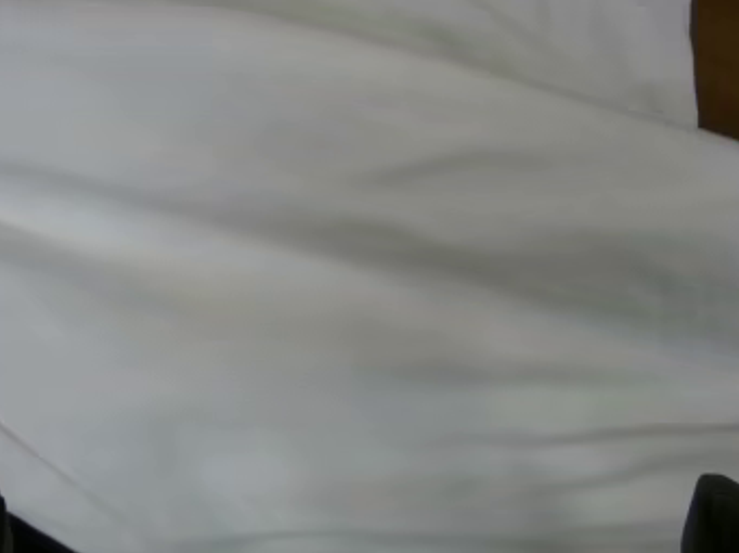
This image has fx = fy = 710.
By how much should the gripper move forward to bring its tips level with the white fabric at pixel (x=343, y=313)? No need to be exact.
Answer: 17 cm
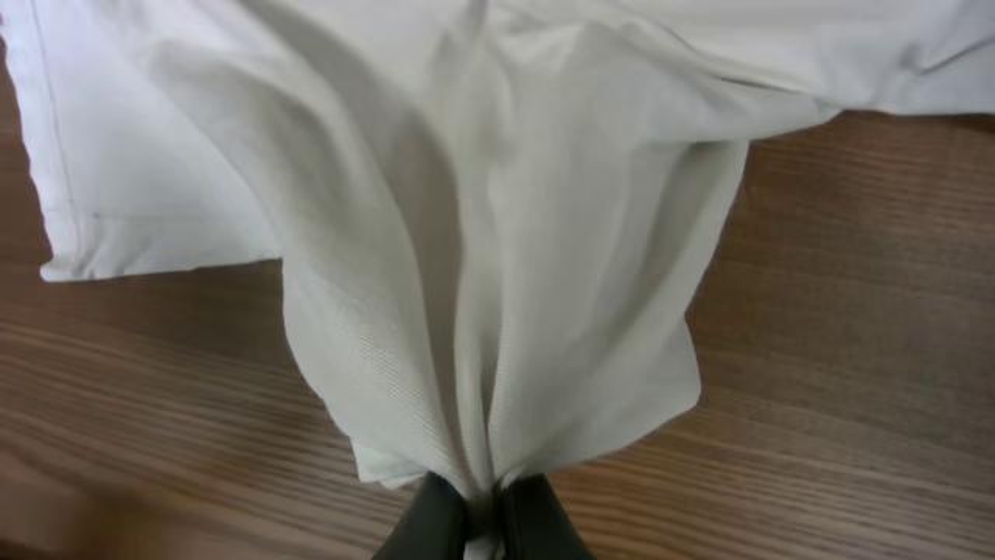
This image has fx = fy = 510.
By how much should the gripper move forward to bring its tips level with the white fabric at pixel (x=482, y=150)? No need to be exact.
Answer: 20 cm
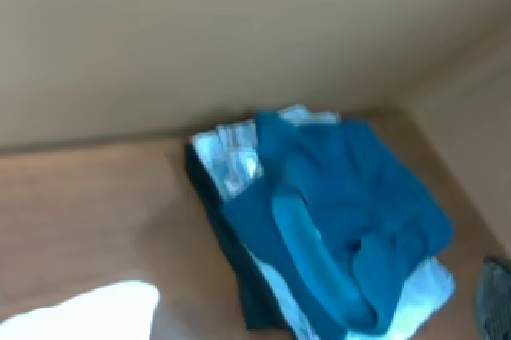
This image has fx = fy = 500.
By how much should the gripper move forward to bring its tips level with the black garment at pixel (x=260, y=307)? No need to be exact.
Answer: 28 cm
